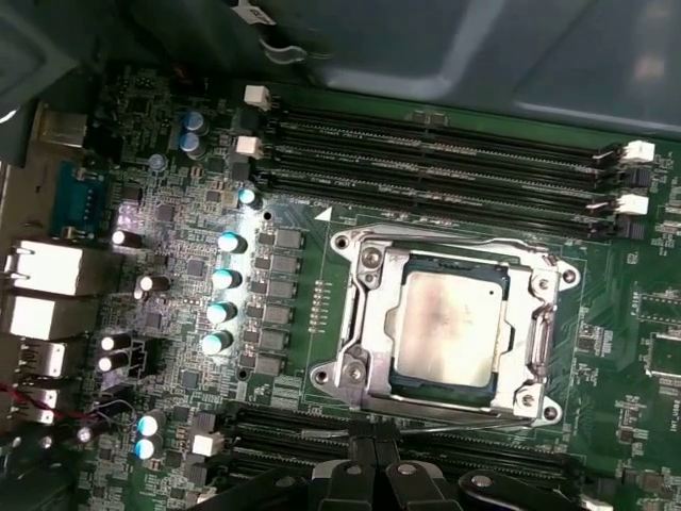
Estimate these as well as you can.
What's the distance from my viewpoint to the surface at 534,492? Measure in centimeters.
9.7 cm
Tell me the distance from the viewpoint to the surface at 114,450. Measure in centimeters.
17.4 cm
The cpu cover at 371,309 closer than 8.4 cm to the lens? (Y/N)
N
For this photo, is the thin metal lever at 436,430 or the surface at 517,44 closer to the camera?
the surface at 517,44
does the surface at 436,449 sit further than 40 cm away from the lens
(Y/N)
N
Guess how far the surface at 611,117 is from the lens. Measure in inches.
6.5 in
